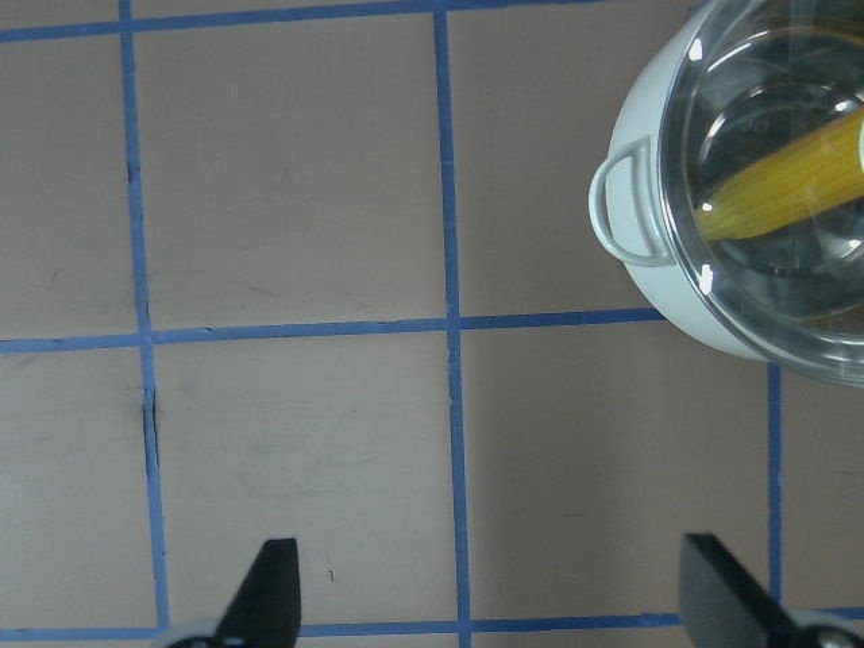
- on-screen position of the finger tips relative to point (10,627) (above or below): above
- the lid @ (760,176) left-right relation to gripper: right
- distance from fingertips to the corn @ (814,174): 335 mm
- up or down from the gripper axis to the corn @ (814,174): up
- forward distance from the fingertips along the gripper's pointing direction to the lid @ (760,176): 234 mm
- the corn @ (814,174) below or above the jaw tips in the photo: above
